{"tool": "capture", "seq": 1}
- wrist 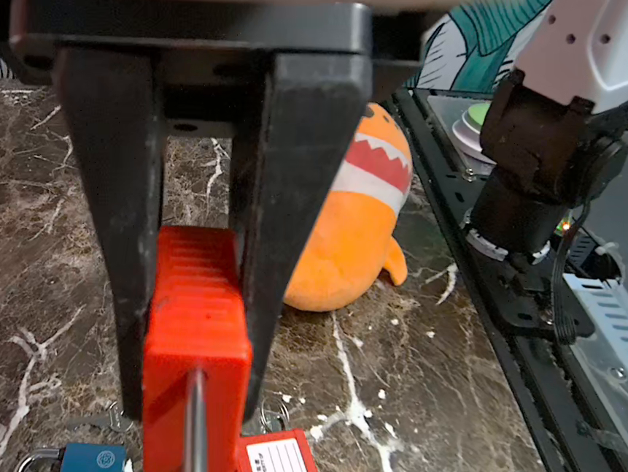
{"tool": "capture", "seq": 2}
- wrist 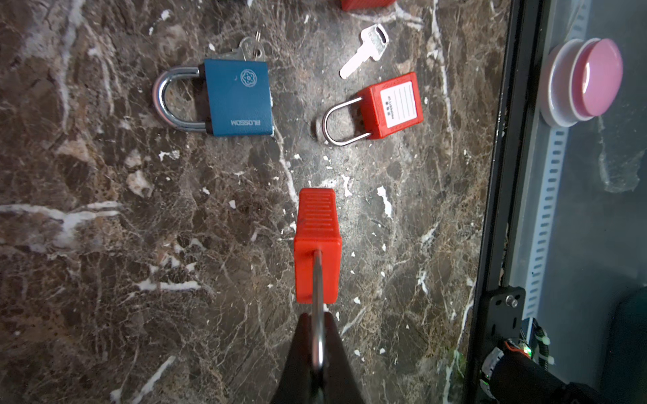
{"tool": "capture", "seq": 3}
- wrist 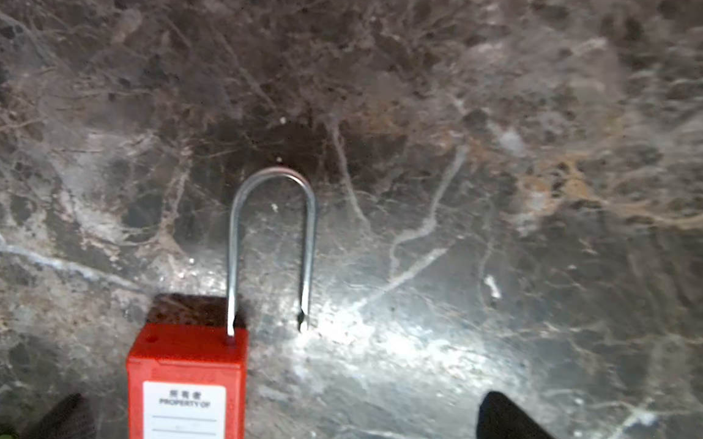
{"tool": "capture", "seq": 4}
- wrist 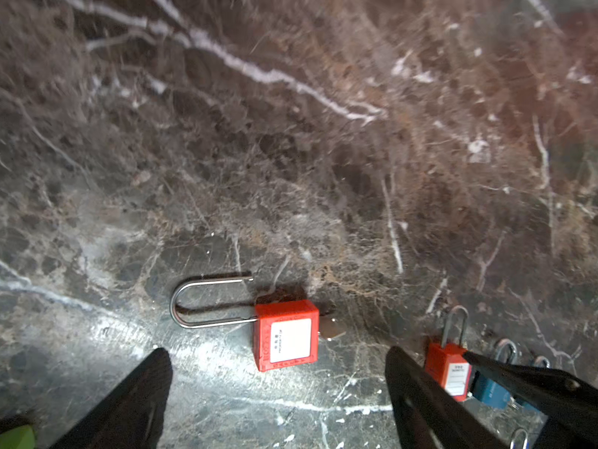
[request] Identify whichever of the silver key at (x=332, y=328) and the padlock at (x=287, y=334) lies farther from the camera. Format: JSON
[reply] {"result": "silver key"}
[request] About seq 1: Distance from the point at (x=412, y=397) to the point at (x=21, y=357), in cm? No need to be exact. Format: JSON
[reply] {"result_cm": 27}
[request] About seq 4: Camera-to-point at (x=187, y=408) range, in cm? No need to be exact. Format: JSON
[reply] {"result_cm": 18}
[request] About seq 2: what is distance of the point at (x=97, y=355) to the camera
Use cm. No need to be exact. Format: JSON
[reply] {"result_cm": 16}
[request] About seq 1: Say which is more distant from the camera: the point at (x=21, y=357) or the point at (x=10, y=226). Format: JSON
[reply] {"result": "point at (x=10, y=226)"}
